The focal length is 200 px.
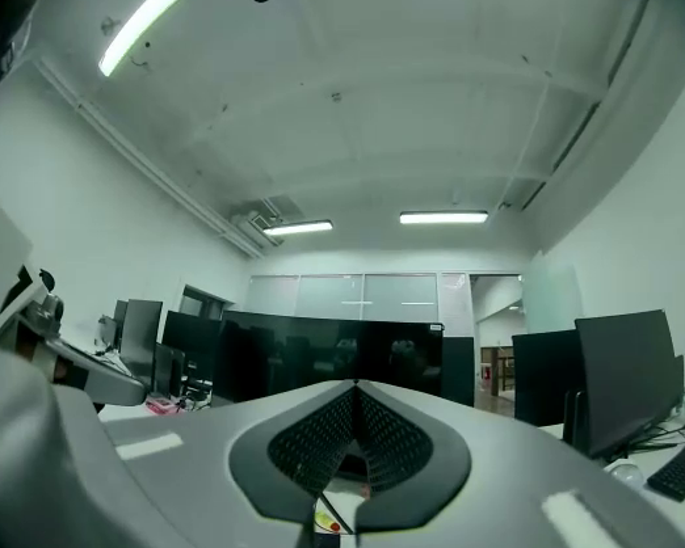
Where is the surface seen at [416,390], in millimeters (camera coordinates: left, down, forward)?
(-144, 231, 337)

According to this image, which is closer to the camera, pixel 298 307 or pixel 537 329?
pixel 537 329

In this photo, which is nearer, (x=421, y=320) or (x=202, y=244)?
(x=421, y=320)

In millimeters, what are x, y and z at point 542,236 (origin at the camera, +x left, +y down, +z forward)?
(-3110, -650, 2205)

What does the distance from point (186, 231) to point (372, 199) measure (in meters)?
3.092

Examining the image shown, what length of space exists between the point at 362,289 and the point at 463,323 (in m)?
1.603

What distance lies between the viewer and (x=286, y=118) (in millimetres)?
2000

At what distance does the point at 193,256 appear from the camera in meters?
2.868

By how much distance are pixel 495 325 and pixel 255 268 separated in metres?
4.467

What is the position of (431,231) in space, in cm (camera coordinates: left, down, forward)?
(-148.4, -73.9, 311.6)

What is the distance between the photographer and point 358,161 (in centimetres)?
262.8

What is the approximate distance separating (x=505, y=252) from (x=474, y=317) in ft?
4.068

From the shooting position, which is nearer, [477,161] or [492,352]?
[477,161]

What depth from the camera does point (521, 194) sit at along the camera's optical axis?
247.5 cm

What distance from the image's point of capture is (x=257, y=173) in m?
2.829

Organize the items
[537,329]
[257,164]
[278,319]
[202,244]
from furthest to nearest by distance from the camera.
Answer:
[202,244] → [257,164] → [537,329] → [278,319]

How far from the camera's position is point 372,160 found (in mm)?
2556

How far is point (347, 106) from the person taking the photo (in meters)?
1.842

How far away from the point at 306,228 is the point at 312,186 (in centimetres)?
63.7

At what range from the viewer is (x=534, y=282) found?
200.1 cm

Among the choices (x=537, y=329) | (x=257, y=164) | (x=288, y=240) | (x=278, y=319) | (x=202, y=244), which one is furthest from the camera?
(x=288, y=240)

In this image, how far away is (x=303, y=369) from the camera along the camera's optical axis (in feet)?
1.376

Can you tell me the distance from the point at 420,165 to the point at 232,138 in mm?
2510
